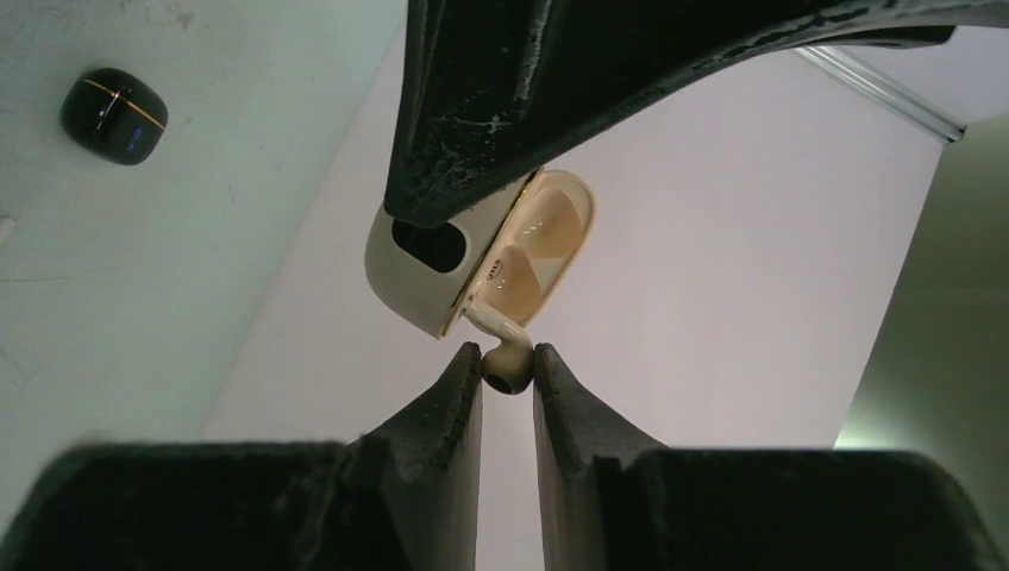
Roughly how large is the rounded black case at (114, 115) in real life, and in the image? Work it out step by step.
Actual size ≈ 4.3 cm
Edges: (96, 152), (134, 76)
Size in the image = √((134 - 96)² + (152 - 76)²) = 85 px
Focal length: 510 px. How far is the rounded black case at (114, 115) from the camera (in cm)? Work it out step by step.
Distance = focal length × actual size / size in the image = 510 × 4.3 / 85 = 25.8 cm
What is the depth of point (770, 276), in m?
0.810
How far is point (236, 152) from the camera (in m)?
0.437
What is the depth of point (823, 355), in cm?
81.4
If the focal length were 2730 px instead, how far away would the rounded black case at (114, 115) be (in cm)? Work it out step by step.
Distance = focal length × actual size / size in the image = 2730 × 4.3 / 85 = 138.1 cm
